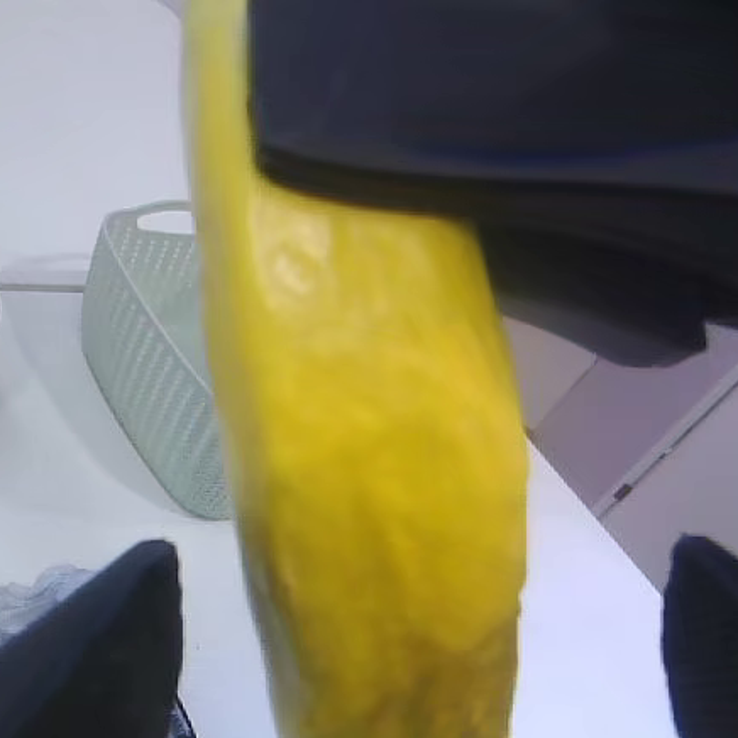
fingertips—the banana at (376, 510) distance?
Around 3.6 centimeters, I'd say.
